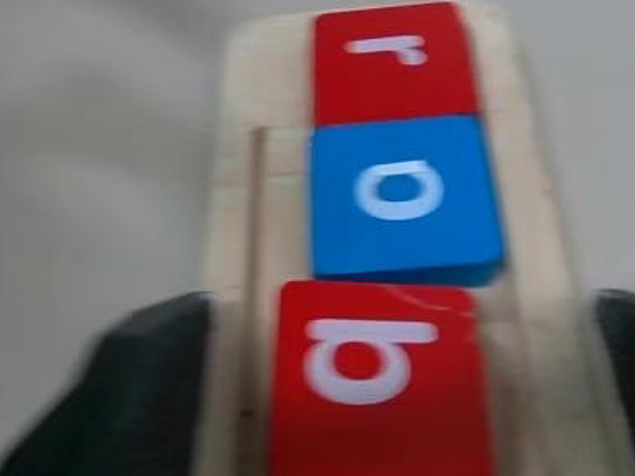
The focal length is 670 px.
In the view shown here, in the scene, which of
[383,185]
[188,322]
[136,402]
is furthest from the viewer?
[383,185]

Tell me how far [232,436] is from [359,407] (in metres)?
0.022

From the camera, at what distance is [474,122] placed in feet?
0.391

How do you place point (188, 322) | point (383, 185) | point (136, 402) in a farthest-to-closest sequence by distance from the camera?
1. point (383, 185)
2. point (188, 322)
3. point (136, 402)

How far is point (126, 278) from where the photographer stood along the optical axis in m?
0.124

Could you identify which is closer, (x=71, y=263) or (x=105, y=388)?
(x=105, y=388)

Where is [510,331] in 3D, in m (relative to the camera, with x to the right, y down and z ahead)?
(0.030, 0.015, 0.104)

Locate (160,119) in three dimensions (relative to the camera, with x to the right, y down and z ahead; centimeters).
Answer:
(-3.3, -2.5, 14.3)

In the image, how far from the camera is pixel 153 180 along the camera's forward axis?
0.135 meters

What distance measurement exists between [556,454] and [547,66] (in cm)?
8.1

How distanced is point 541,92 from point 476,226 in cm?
4.4

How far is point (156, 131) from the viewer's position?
5.58 inches

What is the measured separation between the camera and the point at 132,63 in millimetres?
153

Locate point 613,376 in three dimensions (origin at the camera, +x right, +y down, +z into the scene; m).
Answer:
(0.044, 0.021, 0.097)

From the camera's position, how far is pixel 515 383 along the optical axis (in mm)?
100

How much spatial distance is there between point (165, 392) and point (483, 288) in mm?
55

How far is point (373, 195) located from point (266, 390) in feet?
0.120

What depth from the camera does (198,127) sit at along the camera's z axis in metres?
0.141

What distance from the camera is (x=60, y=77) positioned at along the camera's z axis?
15.4 cm

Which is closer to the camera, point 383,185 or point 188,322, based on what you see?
point 188,322

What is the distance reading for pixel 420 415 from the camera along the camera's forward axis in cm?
9.0

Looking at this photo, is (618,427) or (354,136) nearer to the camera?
(618,427)
